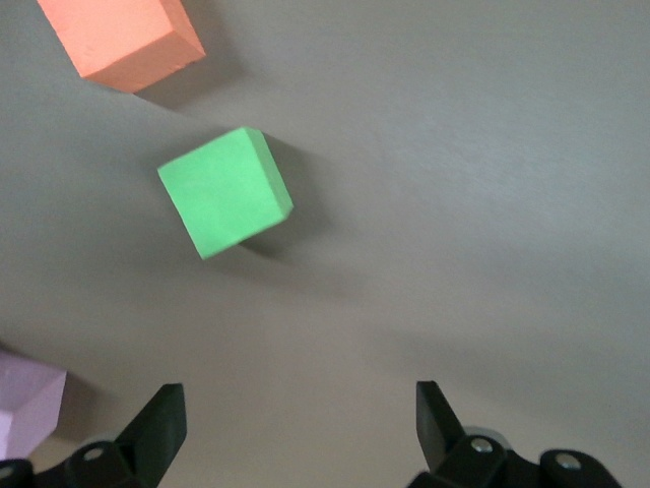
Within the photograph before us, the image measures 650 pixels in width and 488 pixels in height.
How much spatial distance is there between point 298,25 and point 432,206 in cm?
15.9

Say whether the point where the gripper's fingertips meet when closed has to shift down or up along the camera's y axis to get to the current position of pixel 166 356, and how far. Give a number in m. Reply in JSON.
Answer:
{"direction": "down", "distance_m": 0.033}

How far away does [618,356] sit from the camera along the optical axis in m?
0.316

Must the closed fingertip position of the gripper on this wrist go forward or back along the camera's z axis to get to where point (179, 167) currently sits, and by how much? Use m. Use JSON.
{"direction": "forward", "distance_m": 0.068}

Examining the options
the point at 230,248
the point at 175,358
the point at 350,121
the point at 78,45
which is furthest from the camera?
the point at 175,358

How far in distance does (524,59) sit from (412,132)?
0.294 feet

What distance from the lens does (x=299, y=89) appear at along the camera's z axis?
27.8 cm

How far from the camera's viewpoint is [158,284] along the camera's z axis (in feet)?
1.027

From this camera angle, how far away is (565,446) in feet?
1.102

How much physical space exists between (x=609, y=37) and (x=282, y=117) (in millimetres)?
230

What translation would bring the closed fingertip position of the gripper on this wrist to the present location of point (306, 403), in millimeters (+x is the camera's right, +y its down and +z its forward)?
(-7, 74, 169)

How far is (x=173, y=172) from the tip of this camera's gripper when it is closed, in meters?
0.148

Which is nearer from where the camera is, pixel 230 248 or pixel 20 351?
pixel 230 248

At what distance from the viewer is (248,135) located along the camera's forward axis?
0.750ft

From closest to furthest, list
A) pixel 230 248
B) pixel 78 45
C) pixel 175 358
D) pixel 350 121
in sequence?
1. pixel 78 45
2. pixel 350 121
3. pixel 230 248
4. pixel 175 358

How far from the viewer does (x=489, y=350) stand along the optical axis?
31.8cm

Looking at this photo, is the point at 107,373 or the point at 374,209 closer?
the point at 374,209

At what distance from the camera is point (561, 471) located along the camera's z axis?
0.092 m

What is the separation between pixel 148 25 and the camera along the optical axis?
218mm

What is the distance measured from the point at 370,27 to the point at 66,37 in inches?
7.32

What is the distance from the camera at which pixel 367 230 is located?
299 mm

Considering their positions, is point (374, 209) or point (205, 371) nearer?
point (374, 209)

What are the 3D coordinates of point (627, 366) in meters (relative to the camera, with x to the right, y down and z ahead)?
(0.245, 0.099, 0.318)

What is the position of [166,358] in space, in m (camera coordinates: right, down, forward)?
(-0.135, 0.095, 0.328)

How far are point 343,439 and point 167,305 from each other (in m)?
0.189

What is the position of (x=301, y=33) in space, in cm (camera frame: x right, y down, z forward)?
(-1.8, -14.6, 26.9)

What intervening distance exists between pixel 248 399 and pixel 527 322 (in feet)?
0.782
